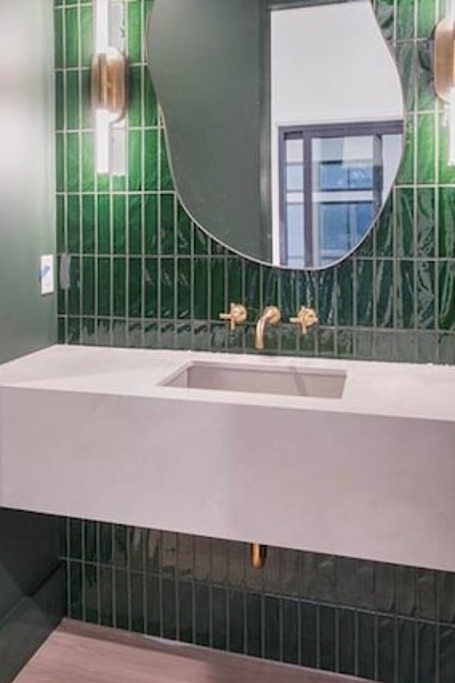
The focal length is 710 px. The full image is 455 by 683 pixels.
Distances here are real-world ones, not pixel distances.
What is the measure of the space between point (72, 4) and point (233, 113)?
0.61 m

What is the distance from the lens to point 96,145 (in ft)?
6.68

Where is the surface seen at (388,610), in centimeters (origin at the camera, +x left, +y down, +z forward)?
(-41, 68, 207)

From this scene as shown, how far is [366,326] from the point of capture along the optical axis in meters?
1.98

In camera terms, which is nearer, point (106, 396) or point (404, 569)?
point (106, 396)

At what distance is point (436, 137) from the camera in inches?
73.1

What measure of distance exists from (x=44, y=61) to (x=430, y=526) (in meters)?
1.58

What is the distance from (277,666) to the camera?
2.17 m

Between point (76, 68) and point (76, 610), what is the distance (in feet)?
5.49

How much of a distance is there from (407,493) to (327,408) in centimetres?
21

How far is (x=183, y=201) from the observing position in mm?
2028

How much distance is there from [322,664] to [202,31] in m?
1.79

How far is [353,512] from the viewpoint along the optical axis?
59.3 inches

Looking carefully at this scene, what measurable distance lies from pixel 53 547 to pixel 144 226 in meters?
1.03

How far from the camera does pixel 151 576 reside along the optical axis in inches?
88.0

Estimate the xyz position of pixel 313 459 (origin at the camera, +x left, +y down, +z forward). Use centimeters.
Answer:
(-16, 22, 152)

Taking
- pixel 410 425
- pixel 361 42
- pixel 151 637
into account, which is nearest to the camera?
pixel 410 425

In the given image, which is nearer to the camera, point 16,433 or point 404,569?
point 16,433

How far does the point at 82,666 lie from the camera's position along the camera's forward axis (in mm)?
2096

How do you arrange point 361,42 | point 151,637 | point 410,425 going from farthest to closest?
point 151,637 → point 361,42 → point 410,425

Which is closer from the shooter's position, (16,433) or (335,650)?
(16,433)

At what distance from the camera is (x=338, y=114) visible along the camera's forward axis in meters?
1.88

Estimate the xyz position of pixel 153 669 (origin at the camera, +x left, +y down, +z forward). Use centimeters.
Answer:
(22, 88, 211)
